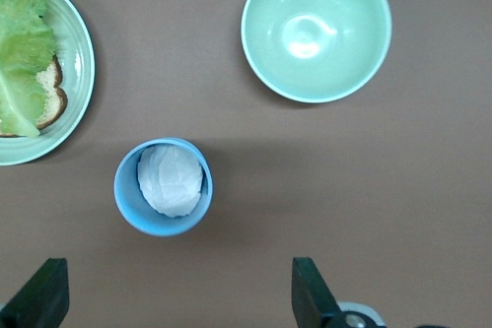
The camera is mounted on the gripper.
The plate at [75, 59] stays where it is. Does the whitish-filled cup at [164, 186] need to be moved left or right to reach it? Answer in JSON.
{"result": "left"}
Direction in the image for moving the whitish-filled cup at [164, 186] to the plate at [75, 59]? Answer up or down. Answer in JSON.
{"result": "up"}
